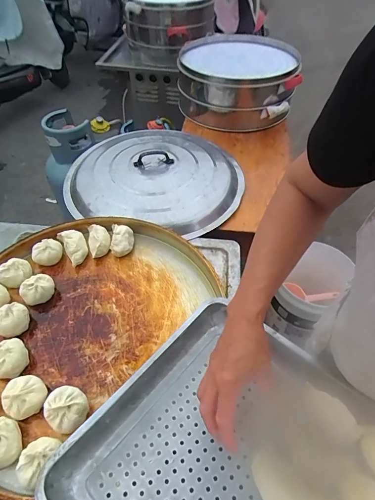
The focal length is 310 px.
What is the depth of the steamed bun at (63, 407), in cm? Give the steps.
Edge pixels: (66, 385), (66, 434)
Real span ≈ 8.2 cm
Span in pixels = 434 - 385 = 49 px
Distance = focal length * real span / span in pixels = 310 * 8.2 / 49 = 51.9 cm
